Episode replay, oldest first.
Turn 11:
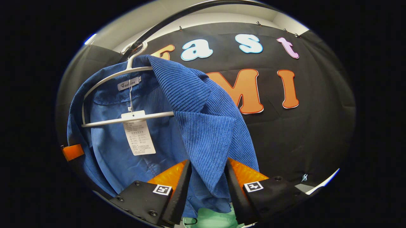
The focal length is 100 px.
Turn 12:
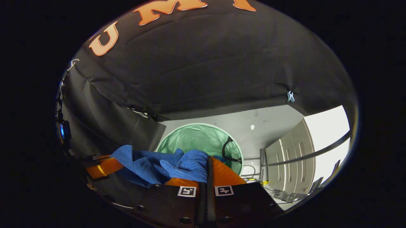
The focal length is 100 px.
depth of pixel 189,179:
87 mm
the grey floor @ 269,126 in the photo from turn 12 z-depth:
816 mm
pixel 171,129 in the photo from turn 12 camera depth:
1066 mm
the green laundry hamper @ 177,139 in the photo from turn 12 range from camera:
515 mm
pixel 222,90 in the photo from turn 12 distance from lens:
750 mm
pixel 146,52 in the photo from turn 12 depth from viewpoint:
388 mm
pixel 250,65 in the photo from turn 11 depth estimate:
542 mm
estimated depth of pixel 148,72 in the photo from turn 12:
526 mm
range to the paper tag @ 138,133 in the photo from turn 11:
153 mm
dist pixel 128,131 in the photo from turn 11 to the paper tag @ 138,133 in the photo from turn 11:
20 mm
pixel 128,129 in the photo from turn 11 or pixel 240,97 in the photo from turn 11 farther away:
Pixel 240,97 in the photo from turn 11
